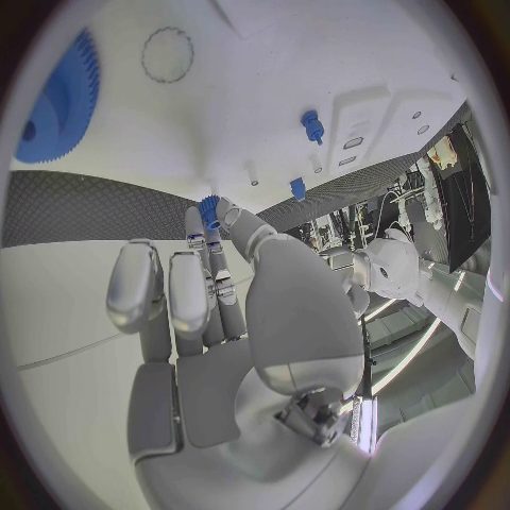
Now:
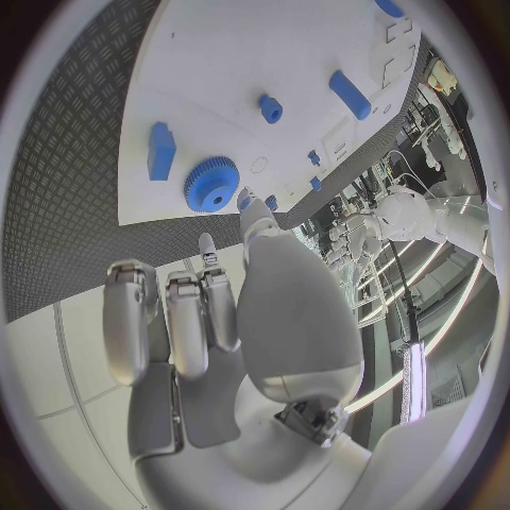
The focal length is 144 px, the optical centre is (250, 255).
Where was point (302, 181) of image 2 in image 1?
[278, 173]
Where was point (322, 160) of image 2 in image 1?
[319, 152]
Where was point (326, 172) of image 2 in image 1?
[315, 180]
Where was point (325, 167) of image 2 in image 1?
[318, 169]
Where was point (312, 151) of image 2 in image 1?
[313, 113]
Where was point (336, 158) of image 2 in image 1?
[339, 161]
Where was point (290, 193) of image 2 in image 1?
[255, 188]
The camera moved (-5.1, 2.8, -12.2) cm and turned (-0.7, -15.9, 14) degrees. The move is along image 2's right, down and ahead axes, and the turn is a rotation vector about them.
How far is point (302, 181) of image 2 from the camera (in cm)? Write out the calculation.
In image 1: (278, 173)
Lens distortion: too large to triangulate
Depth ≈ 27.9 cm
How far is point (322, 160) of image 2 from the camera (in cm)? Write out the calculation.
In image 1: (319, 152)
Lens distortion: too large to triangulate
Depth ≈ 23.6 cm
